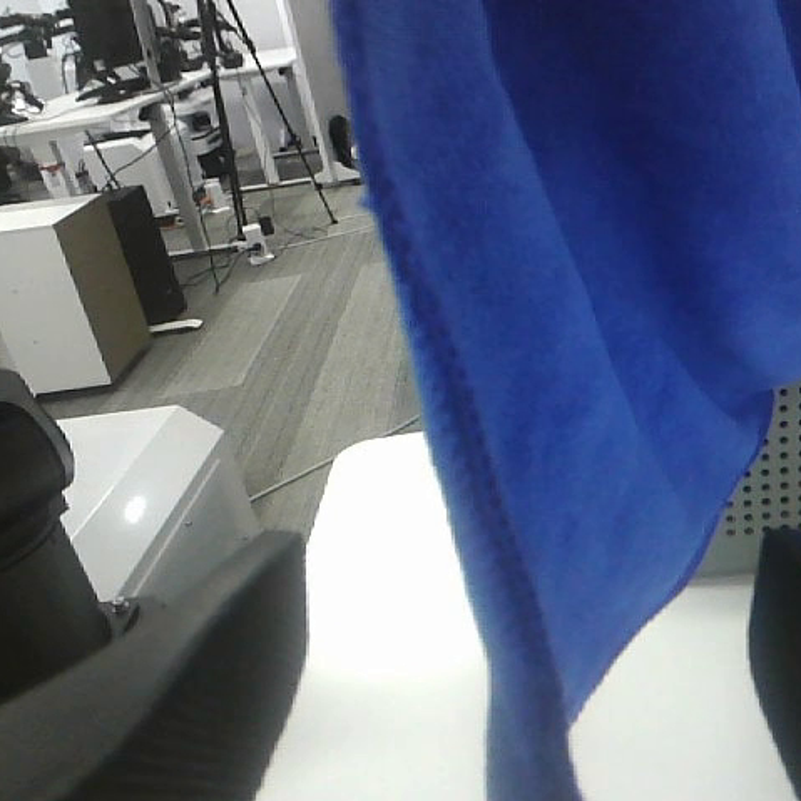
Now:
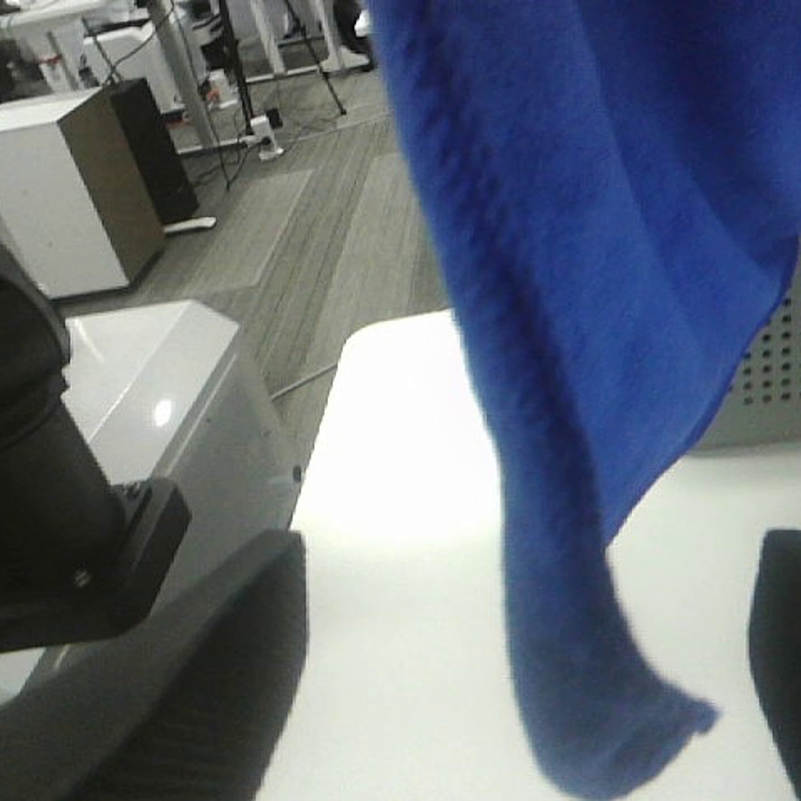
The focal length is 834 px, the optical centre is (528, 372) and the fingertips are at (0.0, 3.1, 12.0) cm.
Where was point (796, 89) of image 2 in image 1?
[766, 289]
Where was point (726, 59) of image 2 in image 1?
[704, 270]
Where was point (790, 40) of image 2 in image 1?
[758, 257]
